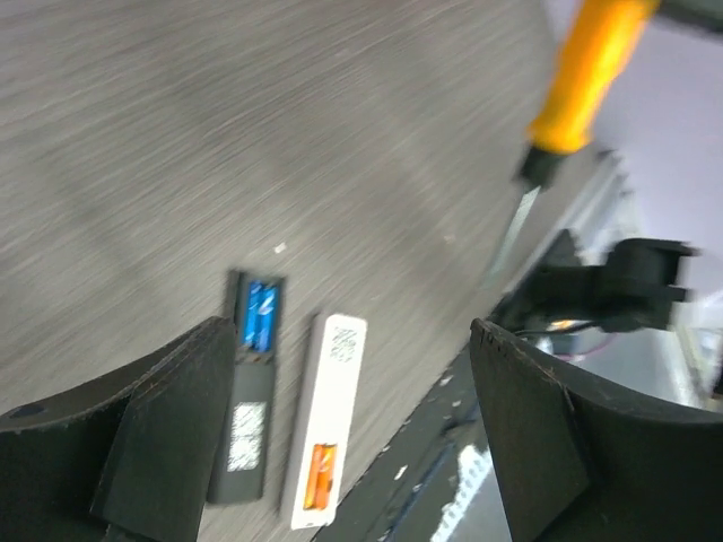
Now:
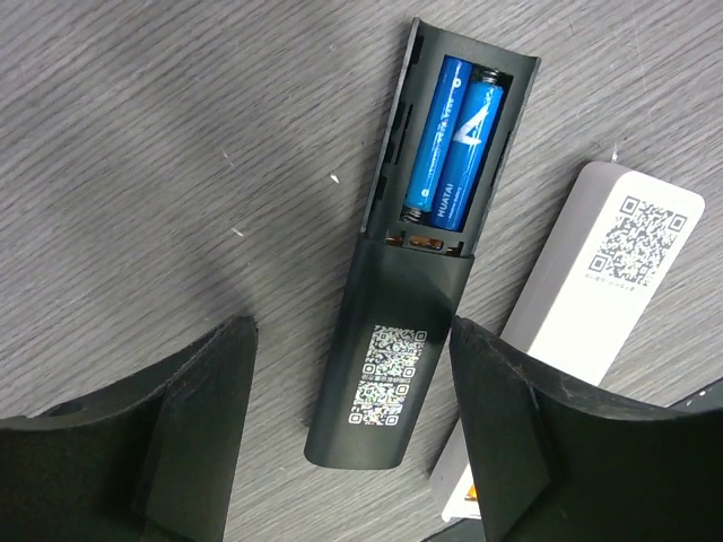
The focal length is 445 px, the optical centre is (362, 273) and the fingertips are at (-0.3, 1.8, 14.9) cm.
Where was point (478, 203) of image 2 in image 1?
[274, 338]
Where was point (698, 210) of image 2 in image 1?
[362, 326]
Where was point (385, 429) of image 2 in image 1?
[249, 472]
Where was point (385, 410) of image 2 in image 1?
[247, 459]
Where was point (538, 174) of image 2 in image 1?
[297, 323]
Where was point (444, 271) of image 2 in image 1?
[264, 373]
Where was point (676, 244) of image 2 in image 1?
[358, 343]
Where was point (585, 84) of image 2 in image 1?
[308, 283]
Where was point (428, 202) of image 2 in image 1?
[250, 342]
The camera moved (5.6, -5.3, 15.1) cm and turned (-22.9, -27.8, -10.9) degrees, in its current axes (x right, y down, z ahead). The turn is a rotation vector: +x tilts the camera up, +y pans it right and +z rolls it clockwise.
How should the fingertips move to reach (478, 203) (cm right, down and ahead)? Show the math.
Match in image 1: (274, 338)
Lens distortion: small
With the camera's turn undone = (274, 338) rotated by (22.9, 27.8, 10.9) degrees = (504, 157)
Parallax in y = 157 - 203 = -46 px
Pixels from centre = 157 - 273 = -116 px
Depth = (focal length * move down - pixels from centre * move ahead) / parallax = (445 * (-5.3) - (-116) * 15.1) / (-46) = (-2358.5 - (-1751.6)) / (-46) = -606.9 / (-46) = 13.2 cm
Right of the camera = (x - centre x) * depth / focal length = (478 - 362) * 13.2 / 445 = 3.4 cm
Down from the camera = (y - centre y) * depth / focal length = (203 - 273) * 13.2 / 445 = -2.1 cm
From the fingertips = (right, down, depth) - fingertips = (3.4, -2.1, 13.2) - (-0.3, 1.8, 14.9) = (3.7, -3.9, -1.7) cm
If I closed now, would that point be between the fingertips? no
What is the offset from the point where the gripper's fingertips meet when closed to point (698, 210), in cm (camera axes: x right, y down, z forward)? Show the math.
Match in image 1: (362, 326)
Lens distortion: small
With the camera's turn undone = (362, 326) rotated by (22.9, 27.8, 10.9) degrees = (610, 159)
Parallax in x = 610 - 698 = -88 px
Pixels from centre = 610 - 362 = 248 px
Depth = (focal length * move right - pixels from centre * move ahead) / parallax = (445 * 5.6 - 248 * 15.1) / (-88) = (2492 - 3744.8) / (-88) = -1252.8 / (-88) = 14.2 cm
Right of the camera ~ 10.9 cm
Down from the camera ~ -2.0 cm
From the fingertips = (right, down, depth) - fingertips = (10.9, -2.0, 14.2) - (-0.3, 1.8, 14.9) = (11.2, -3.8, -0.7) cm
If I closed now, would that point be between the fingertips? no
